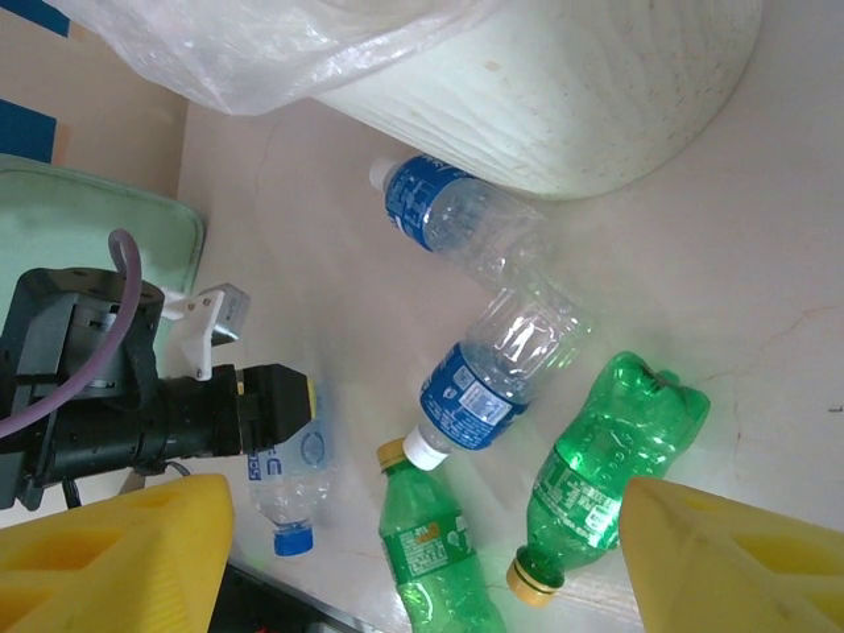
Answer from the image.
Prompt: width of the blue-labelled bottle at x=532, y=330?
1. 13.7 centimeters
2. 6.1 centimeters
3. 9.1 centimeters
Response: 2.

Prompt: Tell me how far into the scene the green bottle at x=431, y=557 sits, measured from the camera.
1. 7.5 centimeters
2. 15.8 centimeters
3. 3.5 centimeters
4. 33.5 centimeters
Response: 4.

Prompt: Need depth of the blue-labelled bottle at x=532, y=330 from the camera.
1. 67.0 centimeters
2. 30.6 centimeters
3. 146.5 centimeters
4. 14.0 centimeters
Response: 2.

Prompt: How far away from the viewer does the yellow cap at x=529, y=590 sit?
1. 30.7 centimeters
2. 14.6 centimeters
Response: 1.

